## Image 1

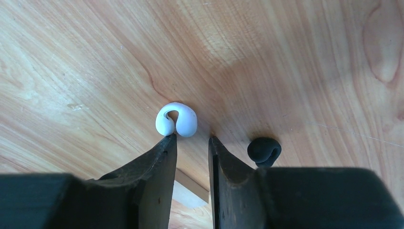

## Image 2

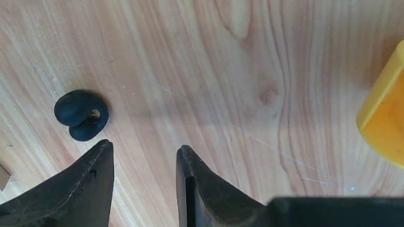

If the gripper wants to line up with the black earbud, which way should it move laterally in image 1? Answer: Right.
